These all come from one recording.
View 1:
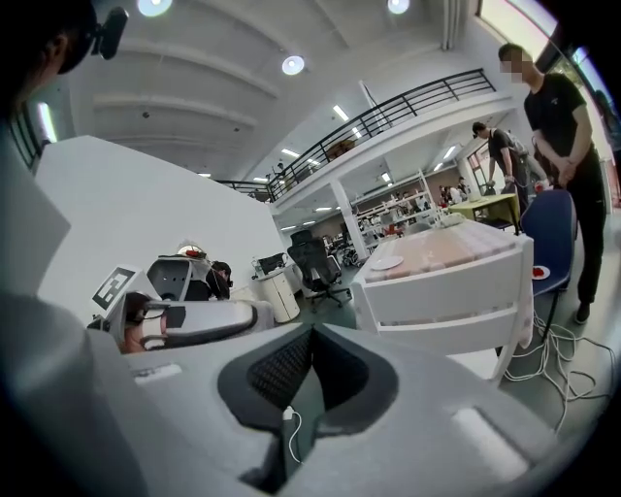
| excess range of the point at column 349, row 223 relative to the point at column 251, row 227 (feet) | 4.2 |
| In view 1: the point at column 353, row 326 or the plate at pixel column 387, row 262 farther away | point at column 353, row 326 |
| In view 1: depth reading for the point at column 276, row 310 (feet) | 6.5 |
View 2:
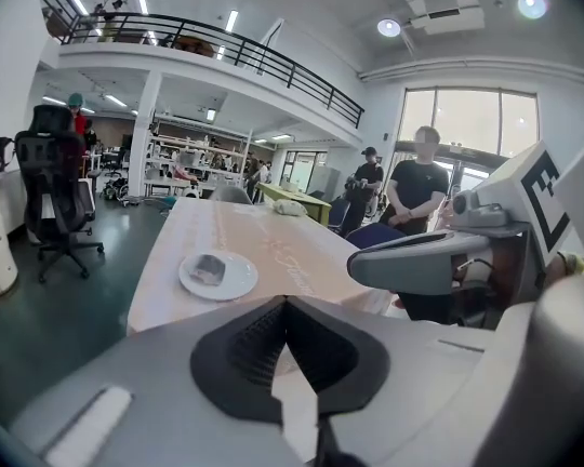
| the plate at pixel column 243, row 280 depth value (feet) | 1.0 |
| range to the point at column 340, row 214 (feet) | 8.0 |
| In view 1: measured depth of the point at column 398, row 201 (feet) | 10.4 |
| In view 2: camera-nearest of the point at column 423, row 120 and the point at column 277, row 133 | point at column 423, row 120 |
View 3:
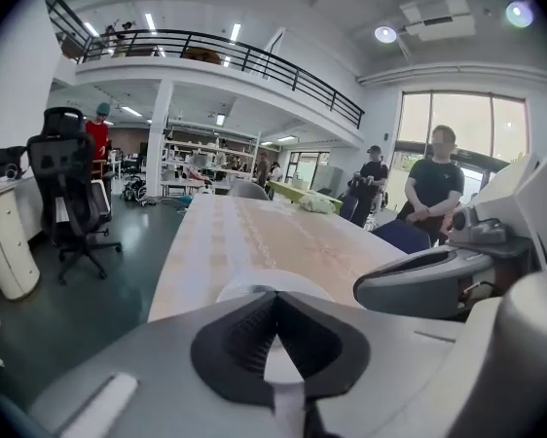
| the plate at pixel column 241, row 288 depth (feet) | 0.6 |
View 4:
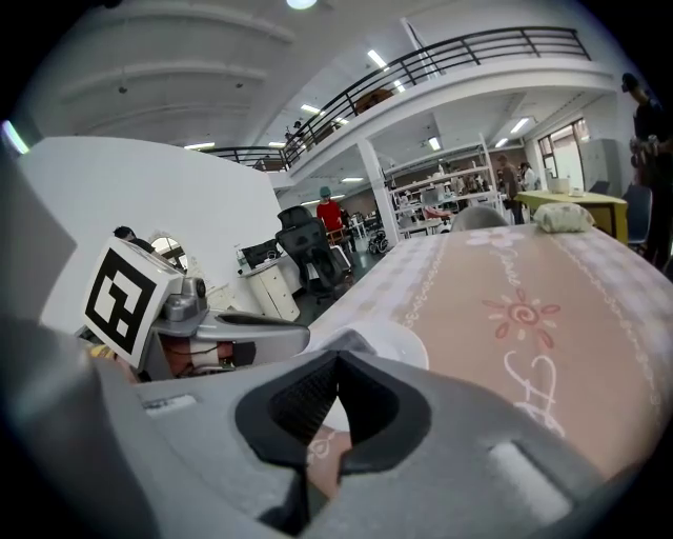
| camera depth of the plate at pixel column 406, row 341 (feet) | 0.6 |
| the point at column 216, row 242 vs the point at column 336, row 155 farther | point at column 336, row 155 |
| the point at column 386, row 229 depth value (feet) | 10.4 |
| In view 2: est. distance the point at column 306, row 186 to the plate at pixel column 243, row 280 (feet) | 18.8 |
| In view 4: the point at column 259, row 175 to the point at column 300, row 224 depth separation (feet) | 2.7 |
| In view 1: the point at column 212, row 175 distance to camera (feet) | 16.2 |
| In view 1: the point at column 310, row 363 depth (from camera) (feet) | 0.3 |
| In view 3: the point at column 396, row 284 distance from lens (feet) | 0.3 |
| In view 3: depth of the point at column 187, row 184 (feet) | 9.3 |
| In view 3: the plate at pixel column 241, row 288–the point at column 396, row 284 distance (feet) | 0.5 |
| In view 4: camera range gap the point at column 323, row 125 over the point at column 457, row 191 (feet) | 1.8 |
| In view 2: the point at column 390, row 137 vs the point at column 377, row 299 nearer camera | point at column 377, row 299 |
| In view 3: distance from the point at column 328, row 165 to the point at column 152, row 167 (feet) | 16.5 |
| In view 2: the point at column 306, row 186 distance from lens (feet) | 18.8 |
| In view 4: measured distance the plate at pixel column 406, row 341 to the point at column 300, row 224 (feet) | 4.1 |
